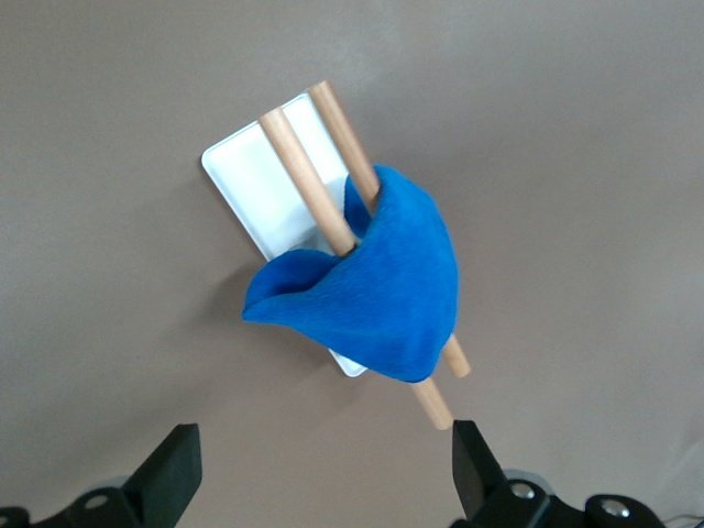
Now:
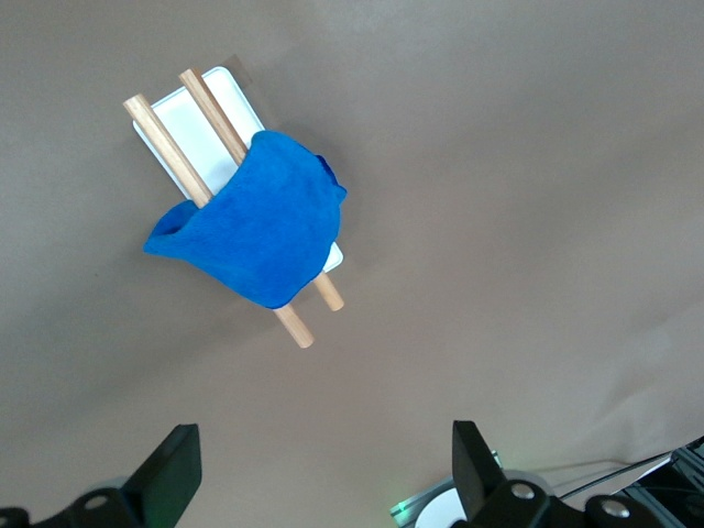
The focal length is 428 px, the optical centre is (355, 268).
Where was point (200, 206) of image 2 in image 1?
[343, 252]
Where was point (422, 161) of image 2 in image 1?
[507, 199]
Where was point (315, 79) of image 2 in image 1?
[403, 111]
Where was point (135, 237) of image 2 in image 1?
[192, 303]
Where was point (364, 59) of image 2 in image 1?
[452, 90]
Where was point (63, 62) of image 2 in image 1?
[117, 86]
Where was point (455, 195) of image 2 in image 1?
[538, 235]
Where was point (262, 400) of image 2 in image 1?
[335, 499]
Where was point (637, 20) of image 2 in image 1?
[687, 57]
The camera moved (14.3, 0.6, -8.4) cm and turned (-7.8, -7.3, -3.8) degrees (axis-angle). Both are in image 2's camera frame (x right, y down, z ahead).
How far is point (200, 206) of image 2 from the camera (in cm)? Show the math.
Same point in image 1: (343, 252)
Lens distortion: small
Corrected for the turn = (343, 252) rotated by (7.8, 7.3, 3.8) degrees = (401, 194)
Disparity in x = 401 − 200 = 201 px
Pixels from centre = 401 − 355 = 46 px
Depth = (focal length × move right − pixels from centre × move ahead) ÷ disparity = (428 × 14.3 − 46 × (-8.4)) ÷ 201 = (6120.4 − (-386.4)) ÷ 201 = 6506.8 ÷ 201 = 32.4 cm
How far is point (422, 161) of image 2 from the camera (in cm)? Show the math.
Same point in image 1: (507, 199)
Lens distortion: small
Corrected for the turn = (507, 199) rotated by (7.8, 7.3, 3.8) degrees = (585, 145)
Disparity in x = 585 − 422 = 163 px
Pixels from centre = 585 − 355 = 230 px
Depth = (focal length × move right − pixels from centre × move ahead) ÷ disparity = (428 × 14.3 − 230 × (-8.4)) ÷ 163 = (6120.4 − (-1932)) ÷ 163 = 8052.4 ÷ 163 = 49.4 cm
